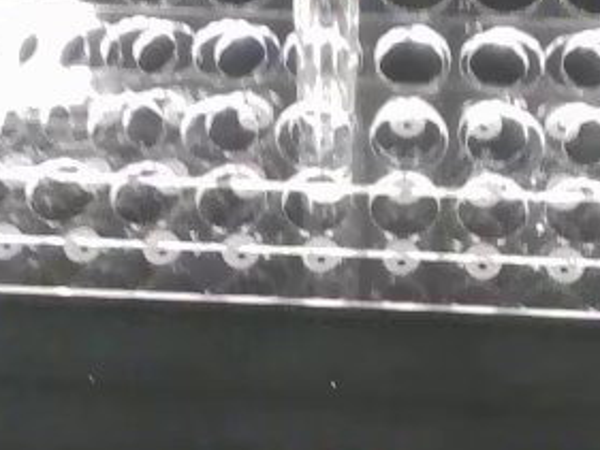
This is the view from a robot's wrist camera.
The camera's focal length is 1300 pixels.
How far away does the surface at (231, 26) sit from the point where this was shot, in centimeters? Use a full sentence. The surface at (231, 26) has a depth from the camera of 35.6cm.
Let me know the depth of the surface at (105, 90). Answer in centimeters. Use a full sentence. The range from the camera to the surface at (105, 90) is 36.6cm.
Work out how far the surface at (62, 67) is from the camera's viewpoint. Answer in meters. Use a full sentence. The surface at (62, 67) sits 0.368m from the camera.
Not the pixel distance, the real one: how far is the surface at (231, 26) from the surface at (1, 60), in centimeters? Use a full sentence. The surface at (231, 26) and the surface at (1, 60) are 6.7cm apart.
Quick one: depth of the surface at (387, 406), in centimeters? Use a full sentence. From where the picture was taken, the surface at (387, 406) is about 36.4cm away.
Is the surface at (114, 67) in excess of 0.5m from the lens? no
